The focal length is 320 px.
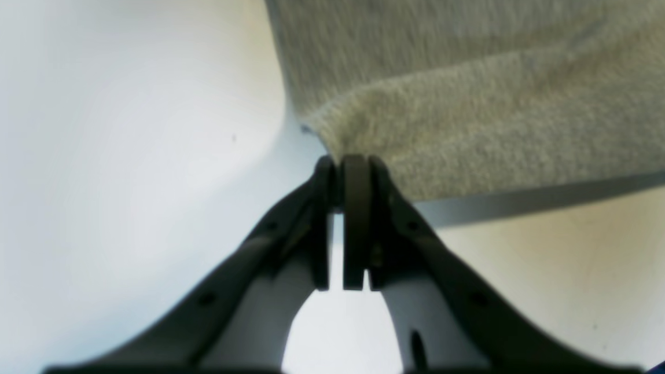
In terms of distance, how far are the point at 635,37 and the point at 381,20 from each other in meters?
0.140

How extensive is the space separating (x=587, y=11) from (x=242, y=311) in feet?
0.720

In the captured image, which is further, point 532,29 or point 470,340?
point 532,29

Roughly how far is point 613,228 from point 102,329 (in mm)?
297

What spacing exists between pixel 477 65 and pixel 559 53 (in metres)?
0.046

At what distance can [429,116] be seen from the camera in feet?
0.506

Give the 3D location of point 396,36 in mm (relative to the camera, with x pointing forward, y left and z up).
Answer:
(162, -33, 77)

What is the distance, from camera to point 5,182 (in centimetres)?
18.1

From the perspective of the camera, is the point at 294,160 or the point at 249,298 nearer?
the point at 249,298

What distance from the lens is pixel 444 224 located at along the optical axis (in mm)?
174

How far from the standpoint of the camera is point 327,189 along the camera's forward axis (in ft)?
0.319

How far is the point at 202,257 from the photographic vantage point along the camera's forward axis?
0.578 feet

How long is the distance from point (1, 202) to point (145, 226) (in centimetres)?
8.2

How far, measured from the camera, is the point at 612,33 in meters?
0.162

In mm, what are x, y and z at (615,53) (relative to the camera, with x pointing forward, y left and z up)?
(163, -154, 72)

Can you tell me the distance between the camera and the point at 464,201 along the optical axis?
175mm

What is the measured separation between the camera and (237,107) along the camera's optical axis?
17.8 cm

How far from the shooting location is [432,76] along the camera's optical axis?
0.522 feet

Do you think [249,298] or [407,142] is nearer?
[249,298]

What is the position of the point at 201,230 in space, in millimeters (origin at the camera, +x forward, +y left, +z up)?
(177, 72, -24)

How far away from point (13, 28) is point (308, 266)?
0.737ft
